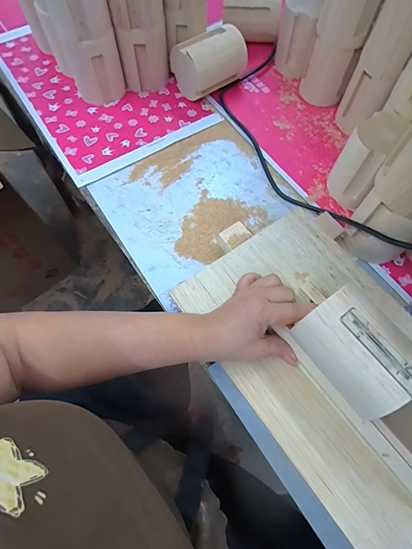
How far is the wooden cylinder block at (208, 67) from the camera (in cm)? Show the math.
Edge pixels: (175, 77), (246, 46)
Physical size ≈ 12.8 cm
Size in pixels = sqrt((246 - 175)^2 + (77 - 46)^2) = 77 px
Focal length ≈ 320 px
Distance = focal length * physical size / size in pixels = 320 * 12.8 / 77 = 53.2 cm
